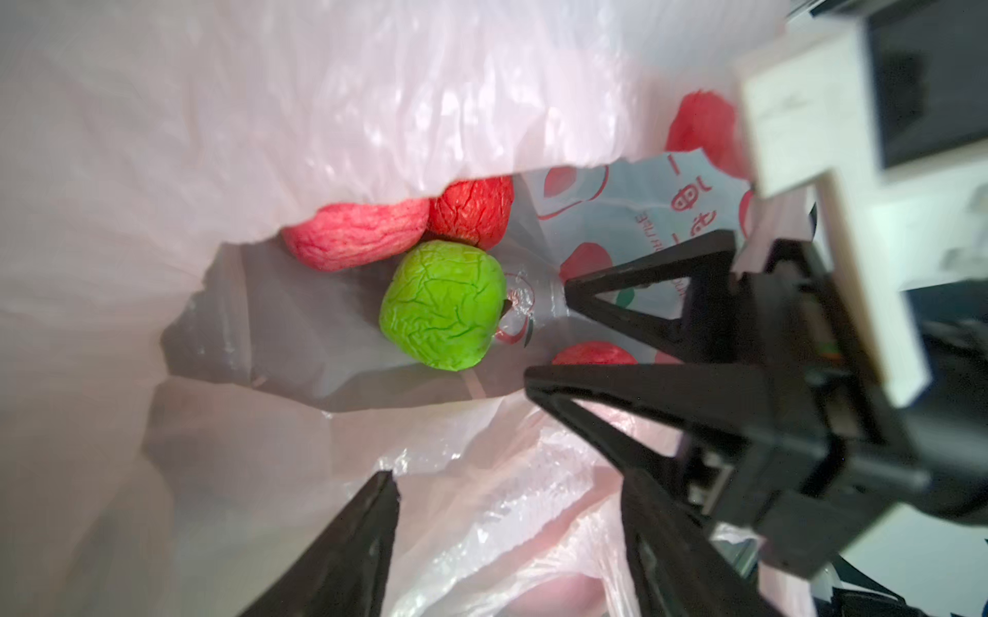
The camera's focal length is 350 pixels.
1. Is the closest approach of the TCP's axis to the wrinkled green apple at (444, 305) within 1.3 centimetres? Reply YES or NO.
NO.
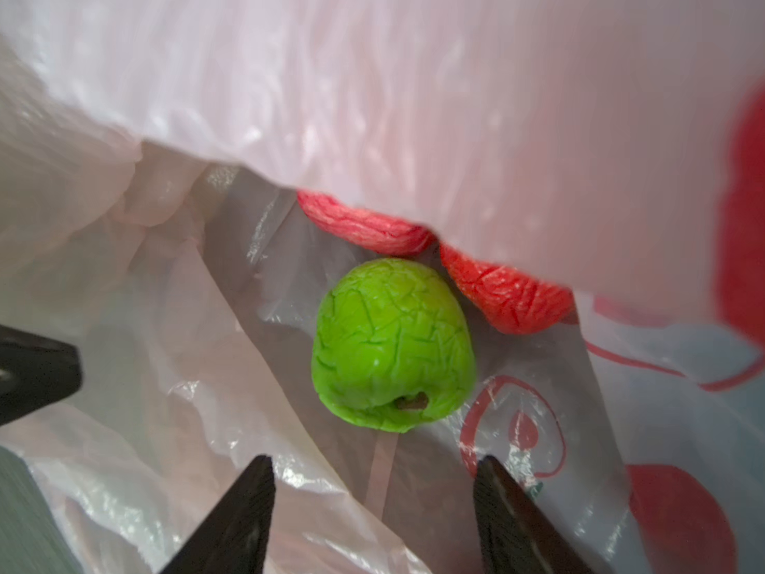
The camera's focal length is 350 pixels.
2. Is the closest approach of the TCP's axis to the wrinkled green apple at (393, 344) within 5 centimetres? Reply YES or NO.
YES.
